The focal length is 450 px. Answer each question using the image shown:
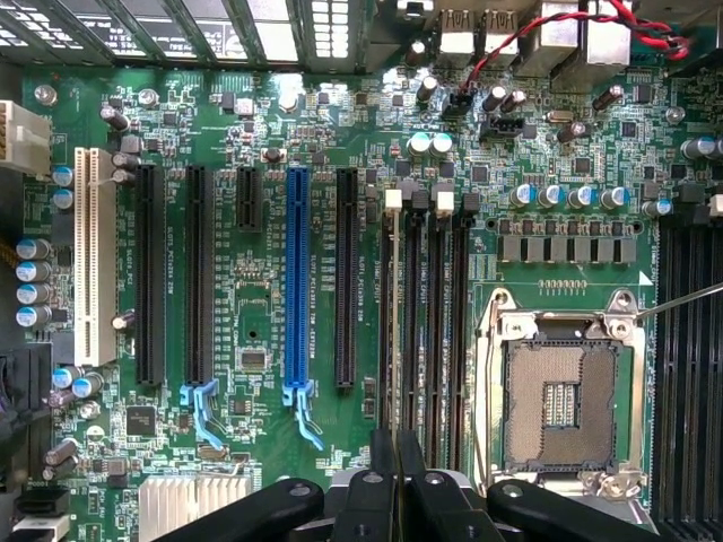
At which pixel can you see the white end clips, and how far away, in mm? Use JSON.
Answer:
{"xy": [393, 199], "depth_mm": 177}

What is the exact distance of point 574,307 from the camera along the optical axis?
0.199 meters

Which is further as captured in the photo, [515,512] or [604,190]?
[604,190]

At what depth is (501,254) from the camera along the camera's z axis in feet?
0.638

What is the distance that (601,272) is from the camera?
19.9 centimetres

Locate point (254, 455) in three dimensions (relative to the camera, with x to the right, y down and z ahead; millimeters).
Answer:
(-46, 79, 194)

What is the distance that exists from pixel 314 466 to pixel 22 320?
0.136m

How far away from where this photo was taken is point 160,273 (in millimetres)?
188

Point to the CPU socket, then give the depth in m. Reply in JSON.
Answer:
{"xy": [562, 402], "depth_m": 0.198}

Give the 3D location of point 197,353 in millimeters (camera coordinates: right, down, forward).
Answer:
(-69, 33, 188)

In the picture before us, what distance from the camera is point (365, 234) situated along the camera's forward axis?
19.4cm

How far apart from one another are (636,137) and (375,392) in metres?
0.164

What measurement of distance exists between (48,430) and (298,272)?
127mm

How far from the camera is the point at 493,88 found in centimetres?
19.4

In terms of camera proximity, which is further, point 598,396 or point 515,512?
point 598,396

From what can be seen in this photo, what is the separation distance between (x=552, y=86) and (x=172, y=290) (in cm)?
18.9

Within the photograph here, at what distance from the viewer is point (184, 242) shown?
18.9 centimetres

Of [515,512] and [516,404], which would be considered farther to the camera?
[516,404]

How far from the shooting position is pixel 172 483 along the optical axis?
188 mm
